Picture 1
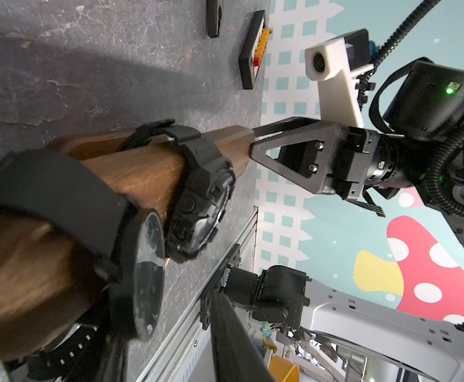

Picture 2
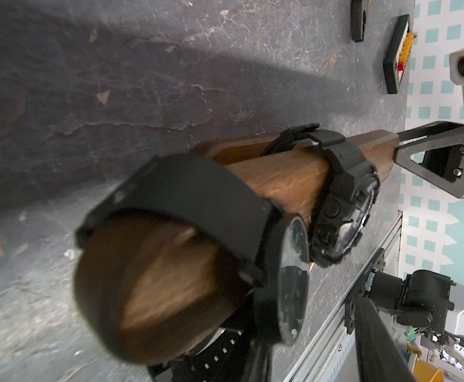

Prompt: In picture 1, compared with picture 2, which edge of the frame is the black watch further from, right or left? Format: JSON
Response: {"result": "right"}

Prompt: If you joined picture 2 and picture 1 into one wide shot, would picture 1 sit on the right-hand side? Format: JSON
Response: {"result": "yes"}

